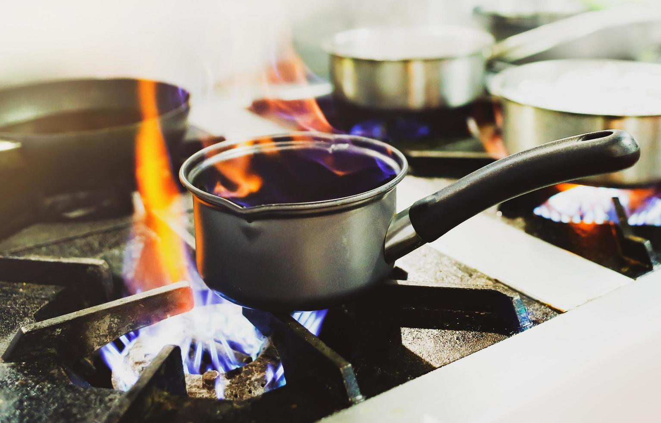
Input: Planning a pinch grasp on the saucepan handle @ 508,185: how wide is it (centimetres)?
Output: 2.6 centimetres.
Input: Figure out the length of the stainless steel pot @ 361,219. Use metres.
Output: 0.298 metres.
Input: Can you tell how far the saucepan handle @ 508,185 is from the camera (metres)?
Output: 0.567 metres.
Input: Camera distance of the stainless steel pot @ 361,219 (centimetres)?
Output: 57.8 centimetres.
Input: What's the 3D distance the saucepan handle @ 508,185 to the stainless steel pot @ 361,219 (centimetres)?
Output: 9.9 centimetres.
